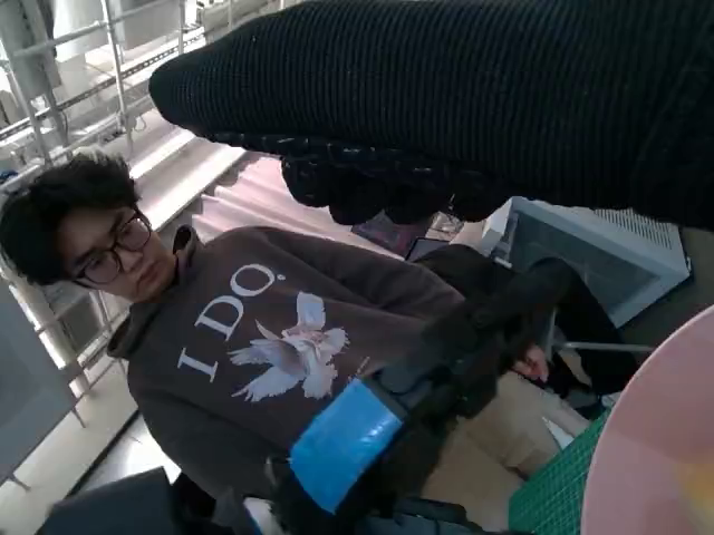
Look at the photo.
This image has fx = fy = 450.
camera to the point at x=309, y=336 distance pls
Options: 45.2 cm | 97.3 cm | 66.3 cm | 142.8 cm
66.3 cm
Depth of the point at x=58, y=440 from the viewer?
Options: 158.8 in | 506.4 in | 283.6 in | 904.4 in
158.8 in
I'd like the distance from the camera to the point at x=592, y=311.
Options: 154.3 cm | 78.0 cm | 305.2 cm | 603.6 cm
154.3 cm
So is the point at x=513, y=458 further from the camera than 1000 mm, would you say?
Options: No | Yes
No
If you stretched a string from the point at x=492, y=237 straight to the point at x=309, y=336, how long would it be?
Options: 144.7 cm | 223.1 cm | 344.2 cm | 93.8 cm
93.8 cm
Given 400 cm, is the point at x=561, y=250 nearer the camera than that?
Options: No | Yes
Yes
